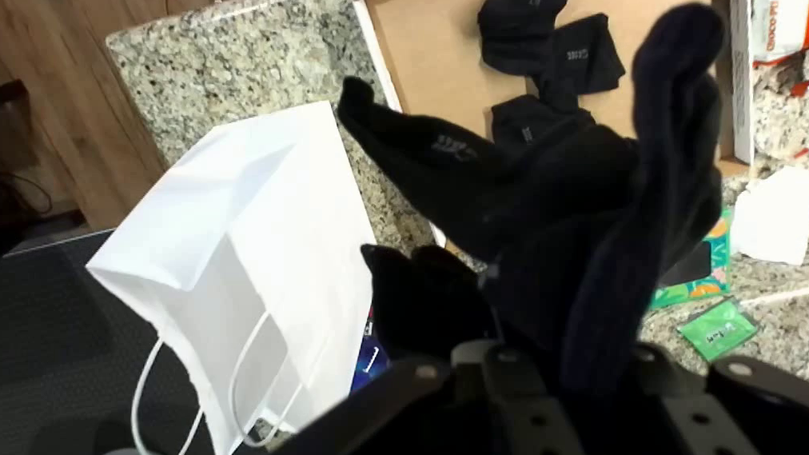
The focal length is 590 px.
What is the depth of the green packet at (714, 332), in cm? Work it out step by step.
Real size ≈ 7.0 cm
Opposite edges: (694, 346), (742, 315)
Apparent size = √((742 − 694)² + (346 − 315)²) = 57 px
Distance from the camera = focal length × real size / apparent size = 590 × 7.0 / 57 = 72.5 cm
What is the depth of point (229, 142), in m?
0.625
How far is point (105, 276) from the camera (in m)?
0.433
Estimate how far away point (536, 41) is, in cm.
65.8
